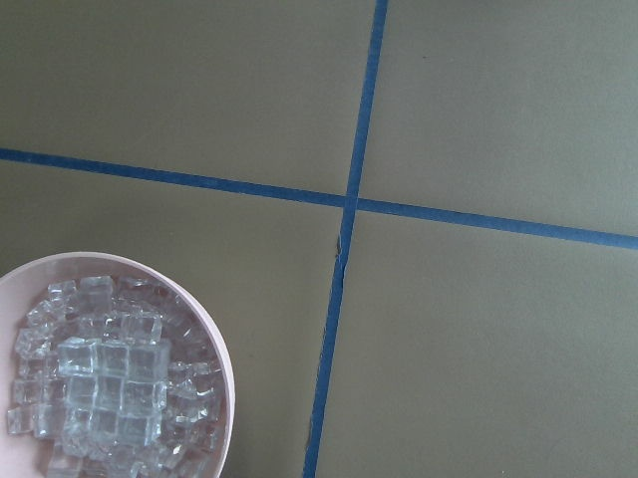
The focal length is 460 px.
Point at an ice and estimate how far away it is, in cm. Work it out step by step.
Location: (18, 417)
Edge pixels: (20, 406), (20, 432)
Apparent size = 432 − 406 = 26 px
Physical size ≈ 1.9 cm
Depth = focal length × physical size ÷ apparent size = 460 × 1.9 ÷ 26 = 33.6 cm
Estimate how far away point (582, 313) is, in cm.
37.1
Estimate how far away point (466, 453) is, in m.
0.370
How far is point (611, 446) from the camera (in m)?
0.363
